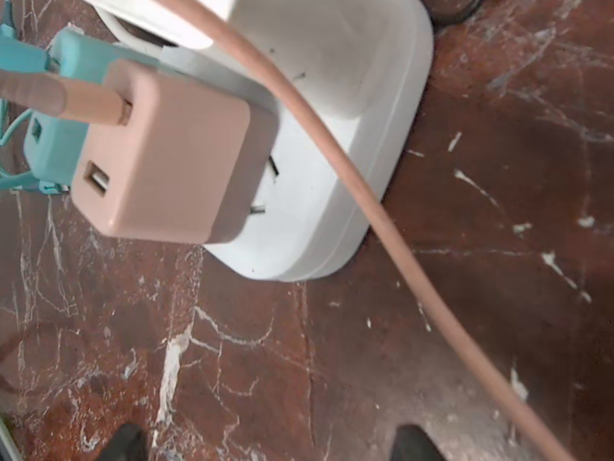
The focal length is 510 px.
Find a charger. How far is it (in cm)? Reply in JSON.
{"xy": [168, 171], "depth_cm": 12.7}
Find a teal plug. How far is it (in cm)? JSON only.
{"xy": [83, 57], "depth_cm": 14.0}
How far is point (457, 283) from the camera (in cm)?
14.0
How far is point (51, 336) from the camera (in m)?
0.295
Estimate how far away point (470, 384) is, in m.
0.134
